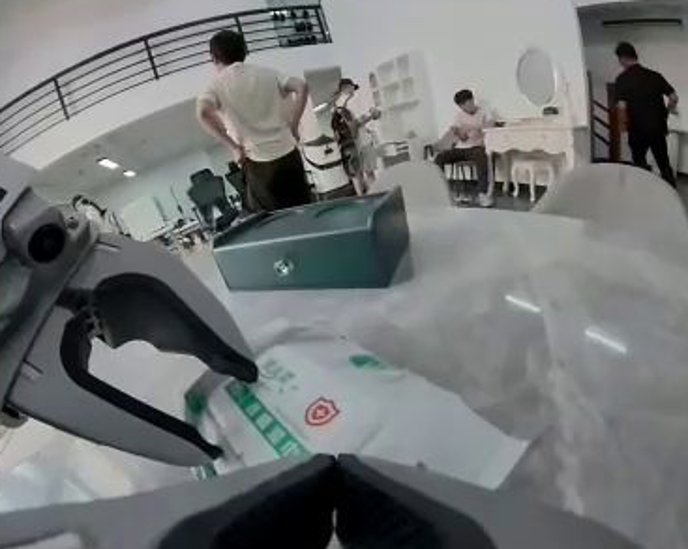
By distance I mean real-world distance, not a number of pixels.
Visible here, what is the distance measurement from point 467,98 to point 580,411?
3894mm

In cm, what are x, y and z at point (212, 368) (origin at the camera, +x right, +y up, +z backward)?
(-7.9, -5.5, -15.4)

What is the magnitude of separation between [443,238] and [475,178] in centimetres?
367.2

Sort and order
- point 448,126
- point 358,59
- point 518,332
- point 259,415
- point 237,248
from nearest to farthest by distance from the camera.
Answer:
point 259,415, point 518,332, point 237,248, point 448,126, point 358,59

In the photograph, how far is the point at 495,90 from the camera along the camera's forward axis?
299.3cm

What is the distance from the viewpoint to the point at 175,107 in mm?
4114

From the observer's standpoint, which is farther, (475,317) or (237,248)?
(237,248)

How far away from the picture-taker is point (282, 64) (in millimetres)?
4640

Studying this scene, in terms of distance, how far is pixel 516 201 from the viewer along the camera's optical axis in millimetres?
3041

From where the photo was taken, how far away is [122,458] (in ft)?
0.592

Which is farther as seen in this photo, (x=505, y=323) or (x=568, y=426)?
(x=505, y=323)

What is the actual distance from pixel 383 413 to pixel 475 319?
0.146m

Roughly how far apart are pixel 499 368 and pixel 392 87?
5.122 metres

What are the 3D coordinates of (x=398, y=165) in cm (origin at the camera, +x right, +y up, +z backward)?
(17.1, 34.6, -87.7)

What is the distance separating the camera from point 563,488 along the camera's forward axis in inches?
3.83

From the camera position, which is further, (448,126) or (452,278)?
(448,126)

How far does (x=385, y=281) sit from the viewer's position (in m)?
0.323

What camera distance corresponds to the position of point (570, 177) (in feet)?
1.701

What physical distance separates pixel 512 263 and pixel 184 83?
5.699 m

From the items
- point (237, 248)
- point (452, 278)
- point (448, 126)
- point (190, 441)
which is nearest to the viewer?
point (190, 441)

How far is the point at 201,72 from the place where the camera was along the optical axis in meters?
4.081

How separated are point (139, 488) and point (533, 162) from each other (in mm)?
3809

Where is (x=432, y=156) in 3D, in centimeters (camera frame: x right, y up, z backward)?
(129.1, 175.9, -401.7)
